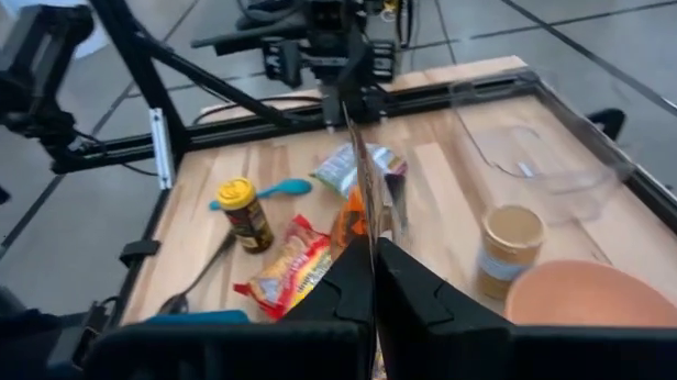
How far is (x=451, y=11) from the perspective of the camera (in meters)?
3.506

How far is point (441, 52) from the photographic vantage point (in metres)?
2.876

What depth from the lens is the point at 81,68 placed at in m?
3.607

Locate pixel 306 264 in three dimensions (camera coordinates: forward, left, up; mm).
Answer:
(442, 40, -92)

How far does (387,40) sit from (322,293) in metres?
0.453

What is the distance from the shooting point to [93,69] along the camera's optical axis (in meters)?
3.538

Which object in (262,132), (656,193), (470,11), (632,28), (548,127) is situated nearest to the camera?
(656,193)

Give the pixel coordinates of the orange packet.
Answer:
[352, 221]

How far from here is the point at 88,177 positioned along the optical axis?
2.242m

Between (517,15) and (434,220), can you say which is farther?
(517,15)

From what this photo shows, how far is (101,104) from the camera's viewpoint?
2919mm

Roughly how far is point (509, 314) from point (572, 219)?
239mm

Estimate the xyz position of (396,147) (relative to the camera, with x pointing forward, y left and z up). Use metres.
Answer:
(0.658, -0.107, 0.078)

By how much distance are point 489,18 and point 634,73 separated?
138.6cm

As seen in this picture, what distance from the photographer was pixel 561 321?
0.373 m

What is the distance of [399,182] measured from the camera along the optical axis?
470mm

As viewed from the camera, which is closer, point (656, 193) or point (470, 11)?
point (656, 193)

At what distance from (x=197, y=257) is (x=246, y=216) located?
12.7 centimetres
